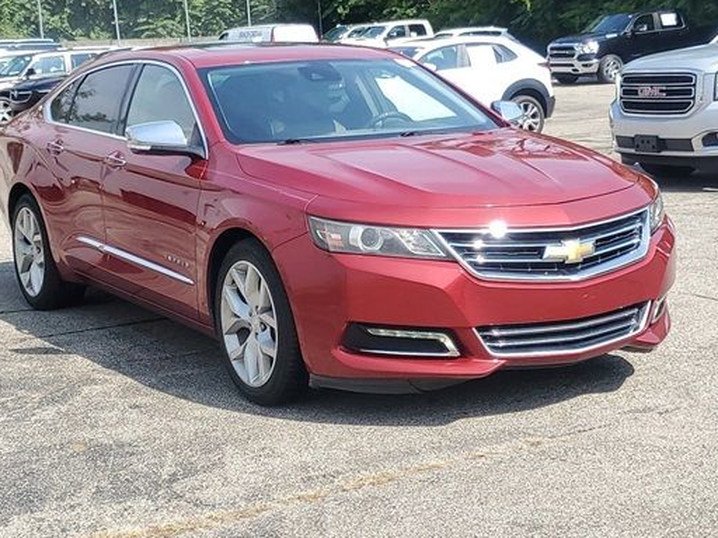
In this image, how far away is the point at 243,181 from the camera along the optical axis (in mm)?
5661

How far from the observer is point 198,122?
20.3 ft

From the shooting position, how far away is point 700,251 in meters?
8.91

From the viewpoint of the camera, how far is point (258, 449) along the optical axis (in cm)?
507

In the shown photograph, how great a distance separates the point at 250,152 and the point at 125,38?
42.7 m

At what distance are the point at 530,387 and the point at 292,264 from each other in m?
1.25

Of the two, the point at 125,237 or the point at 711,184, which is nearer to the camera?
the point at 125,237

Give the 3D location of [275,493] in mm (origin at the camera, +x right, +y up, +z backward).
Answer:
(-296, -798, -4578)

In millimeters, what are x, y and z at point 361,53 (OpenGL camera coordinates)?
(11, 1170, -6993)

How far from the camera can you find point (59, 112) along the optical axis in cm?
781

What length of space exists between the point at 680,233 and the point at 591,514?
5733 mm

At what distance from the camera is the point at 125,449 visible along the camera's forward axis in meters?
5.15

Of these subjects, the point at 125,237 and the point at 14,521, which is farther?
the point at 125,237

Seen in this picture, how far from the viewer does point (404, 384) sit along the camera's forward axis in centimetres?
526

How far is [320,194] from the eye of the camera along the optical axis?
17.4 feet

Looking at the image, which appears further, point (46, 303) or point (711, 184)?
point (711, 184)

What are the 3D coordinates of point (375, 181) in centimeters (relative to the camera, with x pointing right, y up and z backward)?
(7, 36, -535)

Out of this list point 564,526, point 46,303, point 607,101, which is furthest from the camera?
point 607,101

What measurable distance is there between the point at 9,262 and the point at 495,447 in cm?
587

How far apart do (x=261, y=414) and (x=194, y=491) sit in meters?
0.92

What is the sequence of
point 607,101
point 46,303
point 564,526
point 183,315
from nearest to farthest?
point 564,526, point 183,315, point 46,303, point 607,101

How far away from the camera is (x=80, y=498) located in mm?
4621

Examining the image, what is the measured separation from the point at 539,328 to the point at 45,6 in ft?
142
